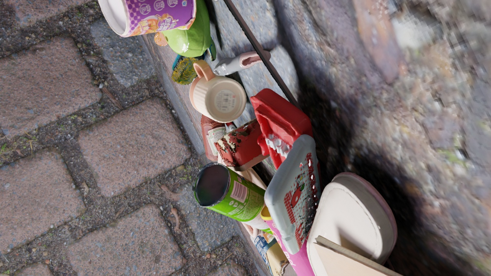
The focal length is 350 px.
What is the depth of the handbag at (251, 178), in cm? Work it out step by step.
Edge pixels: (219, 153), (253, 238)
True span ≈ 20.1 cm
Span in the image = sqrt((253 - 219)^2 + (238 - 153)^2) = 92 px
Depth = focal length * true span / span in the image = 350 * 20.1 / 92 = 76.5 cm
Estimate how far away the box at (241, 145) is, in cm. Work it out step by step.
Edge pixels: (218, 154), (261, 131)
True span ≈ 8.1 cm
Span in the image = sqrt((261 - 218)^2 + (154 - 131)^2) = 49 px
Depth = focal length * true span / span in the image = 350 * 8.1 / 49 = 57.9 cm
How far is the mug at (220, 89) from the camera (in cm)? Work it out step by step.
Edge pixels: (193, 81), (242, 112)
True span ≈ 10.8 cm
Span in the image = sqrt((242 - 193)^2 + (112 - 81)^2) = 58 px
Depth = focal length * true span / span in the image = 350 * 10.8 / 58 = 65.2 cm
